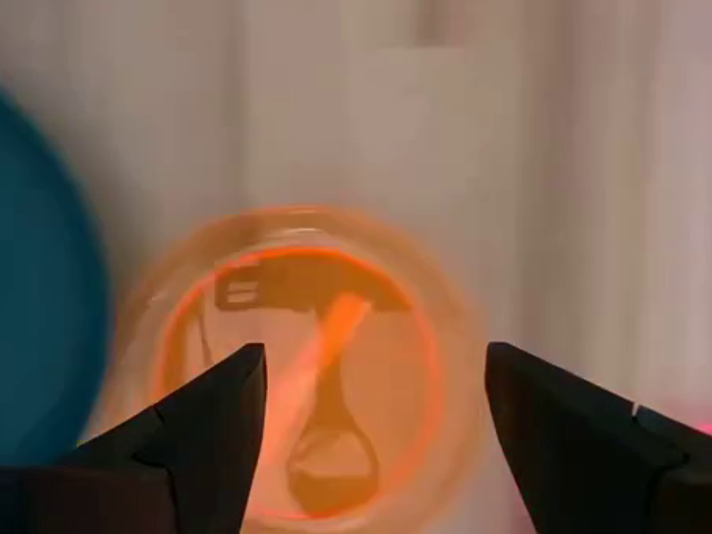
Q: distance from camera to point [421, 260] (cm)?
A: Looks like 21.1 centimeters.
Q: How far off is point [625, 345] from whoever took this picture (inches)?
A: 8.7 inches from the camera.
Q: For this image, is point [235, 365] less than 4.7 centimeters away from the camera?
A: No
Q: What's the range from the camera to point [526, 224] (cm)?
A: It's 21.3 centimeters away.
